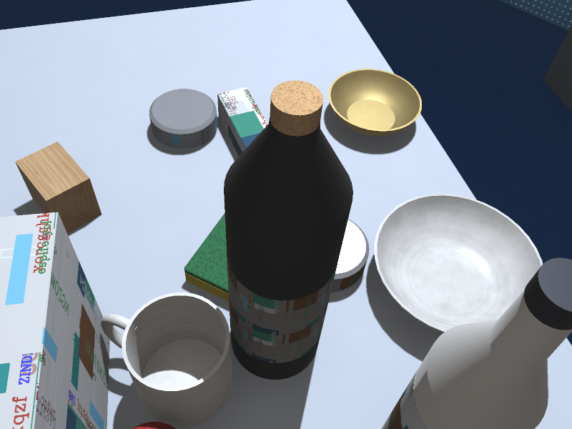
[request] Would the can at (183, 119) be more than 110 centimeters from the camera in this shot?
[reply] No
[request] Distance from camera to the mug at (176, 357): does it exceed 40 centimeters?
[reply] Yes
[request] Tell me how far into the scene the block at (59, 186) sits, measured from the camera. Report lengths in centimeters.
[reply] 58.6
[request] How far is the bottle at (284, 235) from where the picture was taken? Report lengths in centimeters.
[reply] 35.2
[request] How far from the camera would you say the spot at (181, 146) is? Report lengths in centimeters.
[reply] 70.5
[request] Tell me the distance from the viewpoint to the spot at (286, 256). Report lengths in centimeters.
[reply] 36.8
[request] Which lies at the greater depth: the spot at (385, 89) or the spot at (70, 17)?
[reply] spot at (70, 17)
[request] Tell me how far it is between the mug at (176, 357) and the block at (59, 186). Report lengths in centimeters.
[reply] 21.8
